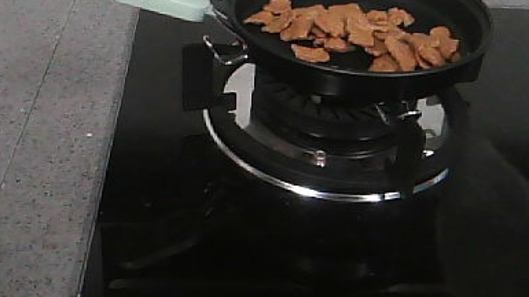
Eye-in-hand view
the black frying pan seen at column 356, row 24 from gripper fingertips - 33.0 cm
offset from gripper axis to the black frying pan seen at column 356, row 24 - right: 8.8 cm, down: 6.2 cm
